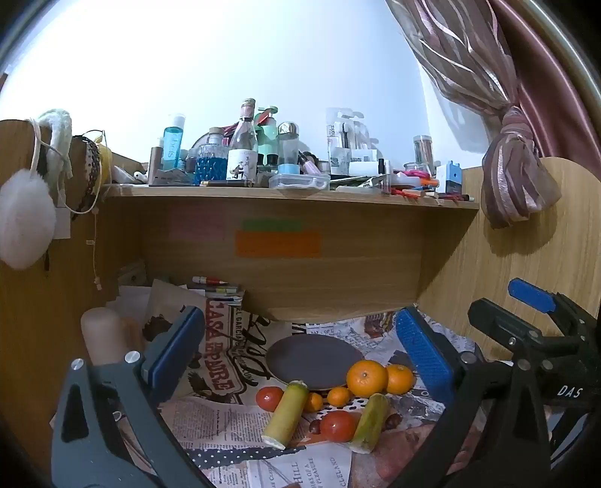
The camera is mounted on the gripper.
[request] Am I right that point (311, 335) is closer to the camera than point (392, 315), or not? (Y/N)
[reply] Y.
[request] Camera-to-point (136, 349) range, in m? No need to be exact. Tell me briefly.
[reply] Close to 0.33 m.
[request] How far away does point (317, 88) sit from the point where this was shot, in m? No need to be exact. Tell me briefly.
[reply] 0.54 m or so.
